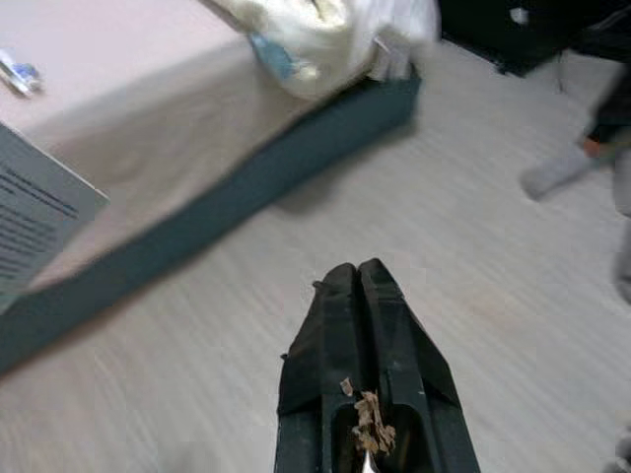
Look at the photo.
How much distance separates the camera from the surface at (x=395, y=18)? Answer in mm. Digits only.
767

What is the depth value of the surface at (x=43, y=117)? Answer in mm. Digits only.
491

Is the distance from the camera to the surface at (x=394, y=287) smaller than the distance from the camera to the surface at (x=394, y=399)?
No.

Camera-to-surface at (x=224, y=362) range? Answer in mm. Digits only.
769

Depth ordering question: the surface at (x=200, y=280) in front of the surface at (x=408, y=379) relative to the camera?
No.

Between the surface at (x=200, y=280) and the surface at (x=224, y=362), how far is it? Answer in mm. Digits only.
198

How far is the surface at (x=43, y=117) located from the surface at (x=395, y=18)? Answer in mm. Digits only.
622

